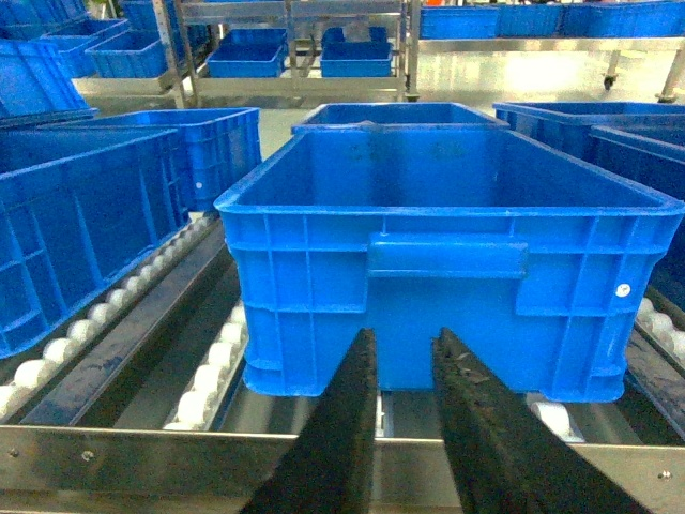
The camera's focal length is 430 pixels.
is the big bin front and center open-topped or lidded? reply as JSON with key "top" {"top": "open"}
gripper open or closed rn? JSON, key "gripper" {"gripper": "open"}
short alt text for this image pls Blue plastic bins on roller racks
Okay, the blue bin near (450, 257) versus the white rollers near (210, 376): which one's closer to the camera? Answer in a sentence. In the depth comparison of the blue bin near (450, 257) and the white rollers near (210, 376), the closer one is the blue bin.
